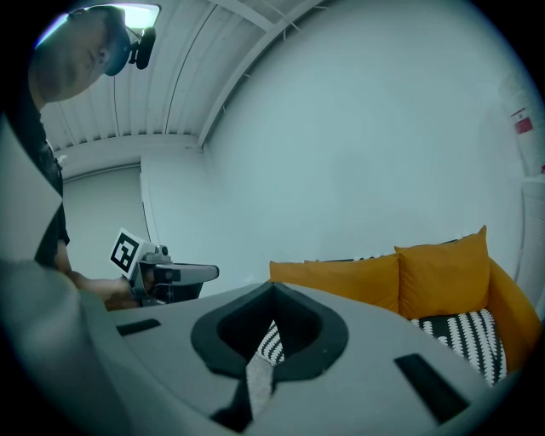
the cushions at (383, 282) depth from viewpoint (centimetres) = 45
